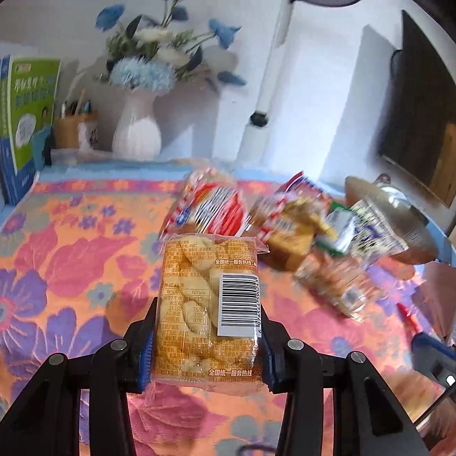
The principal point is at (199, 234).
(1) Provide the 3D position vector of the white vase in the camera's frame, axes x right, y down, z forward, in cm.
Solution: (-11.2, -19.0, 32.8)
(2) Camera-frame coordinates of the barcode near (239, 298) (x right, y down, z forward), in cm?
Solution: (1.6, 2.2, 9.1)
